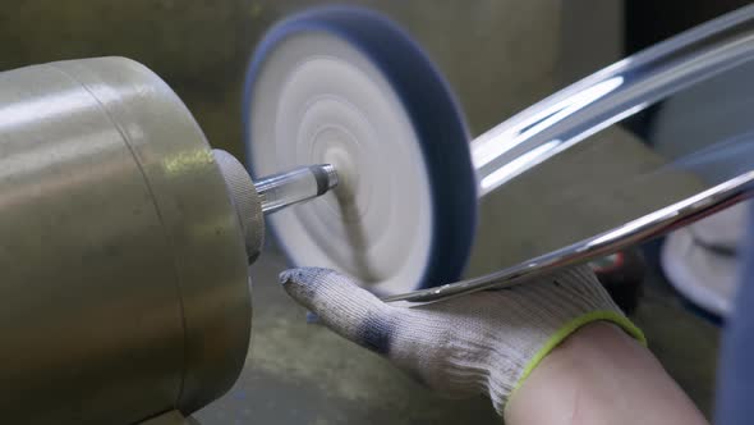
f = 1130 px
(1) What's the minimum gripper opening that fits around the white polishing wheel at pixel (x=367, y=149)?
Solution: Roughly 169 mm.
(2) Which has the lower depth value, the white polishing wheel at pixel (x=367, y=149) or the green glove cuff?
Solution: The green glove cuff.
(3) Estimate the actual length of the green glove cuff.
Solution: Roughly 70 mm.
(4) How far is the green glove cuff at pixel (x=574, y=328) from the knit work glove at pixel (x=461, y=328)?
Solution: Roughly 56 mm.
